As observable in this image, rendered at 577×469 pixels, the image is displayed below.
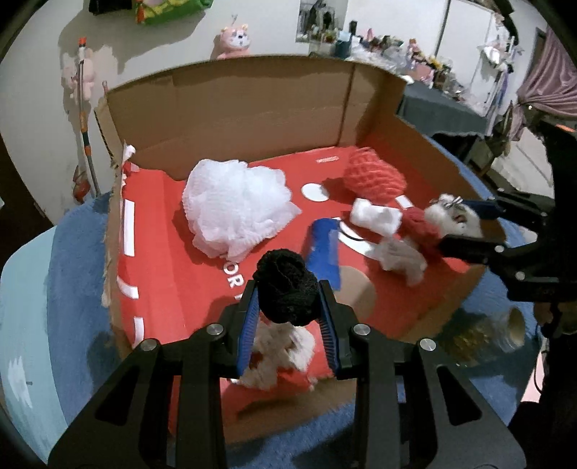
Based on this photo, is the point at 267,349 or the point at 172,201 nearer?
the point at 267,349

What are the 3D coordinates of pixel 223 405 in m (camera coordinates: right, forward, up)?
(-0.043, 0.113, -0.120)

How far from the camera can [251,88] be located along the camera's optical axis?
0.197 m

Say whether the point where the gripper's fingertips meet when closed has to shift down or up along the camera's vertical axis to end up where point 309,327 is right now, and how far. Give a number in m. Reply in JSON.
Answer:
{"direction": "down", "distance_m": 0.040}

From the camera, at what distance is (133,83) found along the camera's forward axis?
0.435 feet

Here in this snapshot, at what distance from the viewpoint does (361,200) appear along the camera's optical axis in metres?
0.222

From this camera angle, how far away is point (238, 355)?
64mm

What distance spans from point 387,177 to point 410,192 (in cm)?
8.0

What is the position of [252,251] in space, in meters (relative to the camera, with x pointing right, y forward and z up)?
(-0.030, 0.197, -0.019)

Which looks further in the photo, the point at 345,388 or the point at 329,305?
the point at 345,388

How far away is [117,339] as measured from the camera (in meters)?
0.085

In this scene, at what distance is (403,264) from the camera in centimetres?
18.8

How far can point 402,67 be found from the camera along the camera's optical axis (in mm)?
826

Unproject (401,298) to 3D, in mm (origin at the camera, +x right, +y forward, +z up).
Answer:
(107, 181, -63)

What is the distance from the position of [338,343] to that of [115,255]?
0.144 meters

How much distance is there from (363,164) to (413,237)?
98 millimetres

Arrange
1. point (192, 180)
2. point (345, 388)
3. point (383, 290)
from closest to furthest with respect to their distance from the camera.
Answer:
point (345, 388) < point (192, 180) < point (383, 290)

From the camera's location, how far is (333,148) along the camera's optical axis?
12.35 inches

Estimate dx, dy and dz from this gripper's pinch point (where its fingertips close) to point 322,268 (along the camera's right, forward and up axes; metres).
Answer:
(0.028, 0.037, 0.005)

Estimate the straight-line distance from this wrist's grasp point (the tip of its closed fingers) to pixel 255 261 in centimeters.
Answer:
6.8

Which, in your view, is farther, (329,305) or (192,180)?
(192,180)

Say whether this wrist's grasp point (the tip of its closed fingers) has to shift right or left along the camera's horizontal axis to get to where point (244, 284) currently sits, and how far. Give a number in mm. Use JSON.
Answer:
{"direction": "left", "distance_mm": 35}

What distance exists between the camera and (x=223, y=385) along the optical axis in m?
0.124

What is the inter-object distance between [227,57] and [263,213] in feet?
3.252

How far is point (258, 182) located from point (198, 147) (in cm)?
11.9

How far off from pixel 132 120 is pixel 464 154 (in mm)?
1971

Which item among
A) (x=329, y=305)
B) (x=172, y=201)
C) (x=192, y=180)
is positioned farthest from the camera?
(x=172, y=201)
